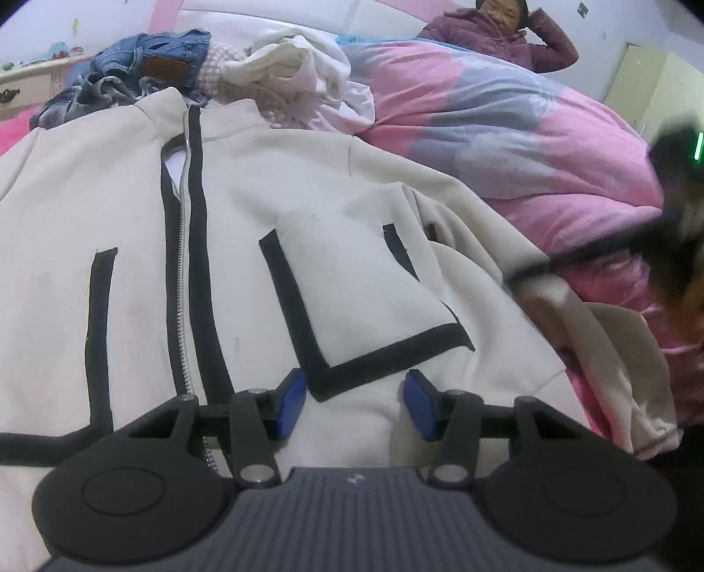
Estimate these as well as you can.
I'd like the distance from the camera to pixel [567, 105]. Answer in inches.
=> The camera is 12 in from pixel [567, 105].
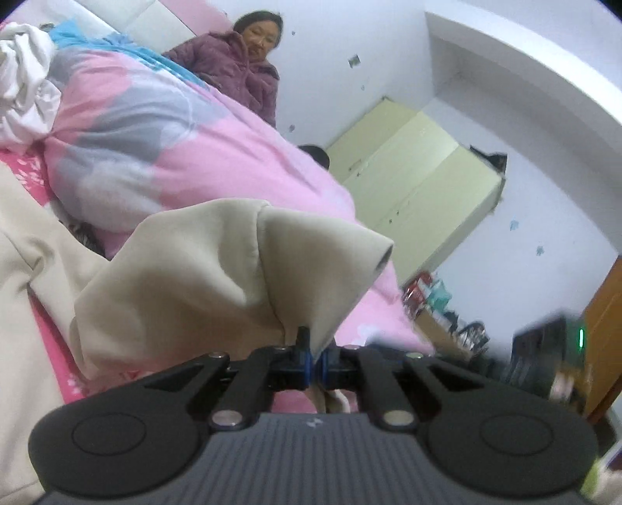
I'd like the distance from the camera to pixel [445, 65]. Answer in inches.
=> The camera is 75 in from pixel [445, 65].
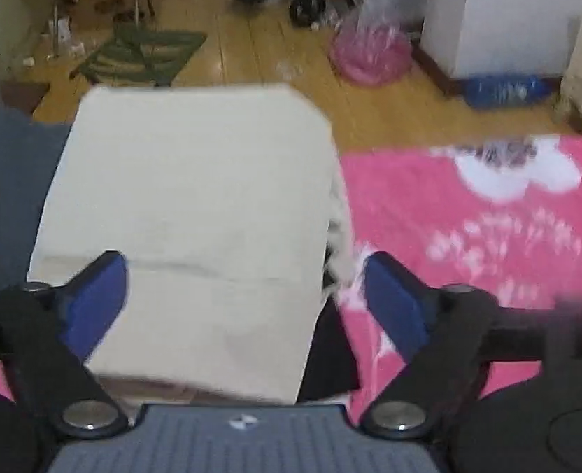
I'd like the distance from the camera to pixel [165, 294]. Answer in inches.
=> The camera is 14 in from pixel [165, 294].
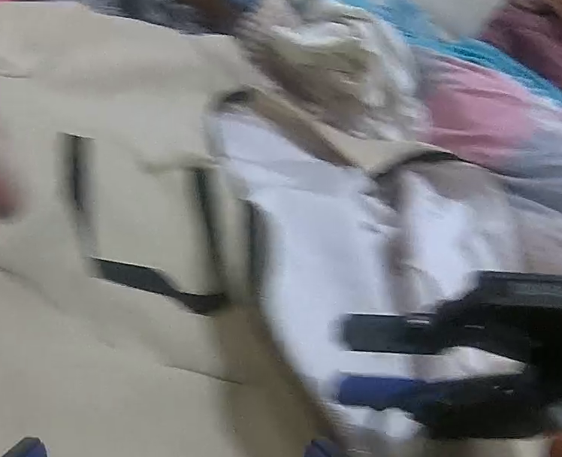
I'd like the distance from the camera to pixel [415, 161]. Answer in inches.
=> The camera is 26 in from pixel [415, 161].
